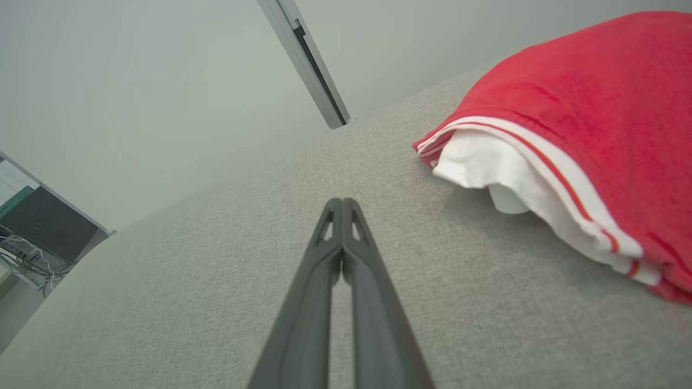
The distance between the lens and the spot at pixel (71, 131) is 28.3 in.
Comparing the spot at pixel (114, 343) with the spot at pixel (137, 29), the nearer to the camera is the spot at pixel (114, 343).
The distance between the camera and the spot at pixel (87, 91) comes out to 25.7 in.
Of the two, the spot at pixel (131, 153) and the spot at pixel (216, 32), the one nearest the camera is the spot at pixel (216, 32).
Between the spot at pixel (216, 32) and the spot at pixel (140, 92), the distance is 10.3 in.
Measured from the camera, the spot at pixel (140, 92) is 25.8 in away.
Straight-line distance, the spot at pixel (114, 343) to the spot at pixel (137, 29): 25.4 in.
